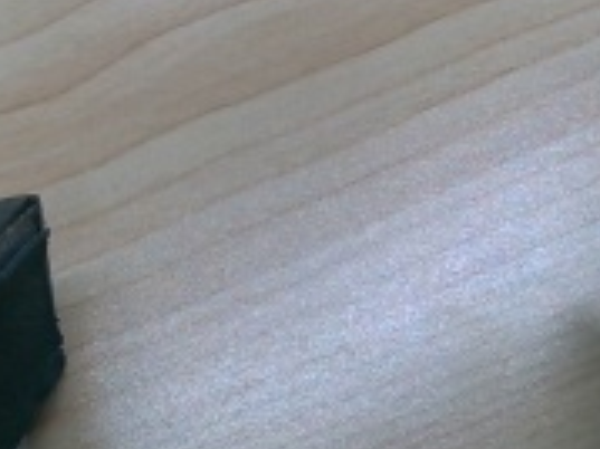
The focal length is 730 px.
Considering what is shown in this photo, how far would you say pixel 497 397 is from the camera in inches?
4.04

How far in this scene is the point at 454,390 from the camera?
103 millimetres

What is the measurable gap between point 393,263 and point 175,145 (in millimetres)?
40

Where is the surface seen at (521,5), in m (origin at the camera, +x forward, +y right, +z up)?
(0.134, 0.040, 0.040)

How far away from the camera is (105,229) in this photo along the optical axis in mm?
113

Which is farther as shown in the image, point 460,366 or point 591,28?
point 591,28

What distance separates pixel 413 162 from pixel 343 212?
0.59 inches

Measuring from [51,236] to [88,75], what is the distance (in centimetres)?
3.0

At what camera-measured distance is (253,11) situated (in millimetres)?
132

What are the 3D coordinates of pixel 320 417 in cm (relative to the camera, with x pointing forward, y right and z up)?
(10.1, 0.3, -2.7)

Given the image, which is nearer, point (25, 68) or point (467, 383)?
point (467, 383)

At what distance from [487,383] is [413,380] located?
1.1 cm

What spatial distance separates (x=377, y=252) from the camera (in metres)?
0.112

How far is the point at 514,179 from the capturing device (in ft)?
0.387

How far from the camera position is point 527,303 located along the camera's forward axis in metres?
0.109

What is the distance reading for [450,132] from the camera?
0.122 meters

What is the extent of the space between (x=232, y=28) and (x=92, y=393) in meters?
0.067

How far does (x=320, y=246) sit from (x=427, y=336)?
21 mm

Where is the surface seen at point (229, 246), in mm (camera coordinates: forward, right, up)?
(112, -11, -3)

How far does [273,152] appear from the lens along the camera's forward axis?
11.9cm
